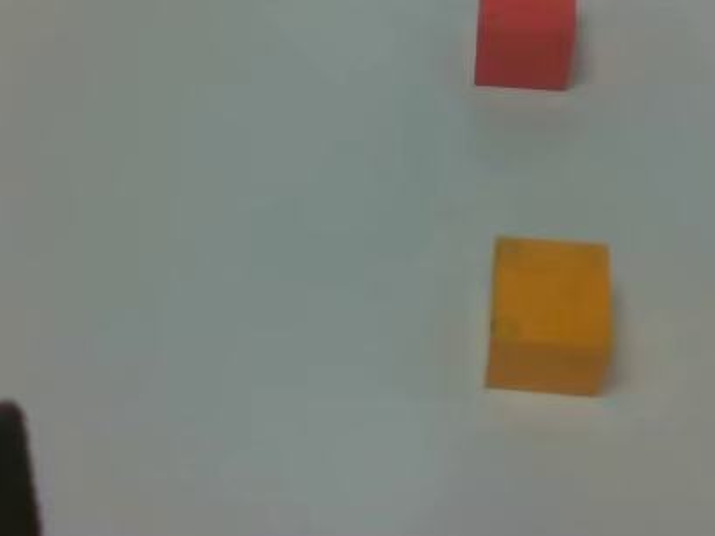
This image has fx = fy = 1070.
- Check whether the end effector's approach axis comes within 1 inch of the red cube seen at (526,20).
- No.
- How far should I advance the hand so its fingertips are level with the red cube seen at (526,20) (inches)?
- 12.9 inches.
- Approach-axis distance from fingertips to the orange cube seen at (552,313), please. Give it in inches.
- 8.2 inches.
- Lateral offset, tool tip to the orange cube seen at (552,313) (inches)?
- Right by 2.6 inches.
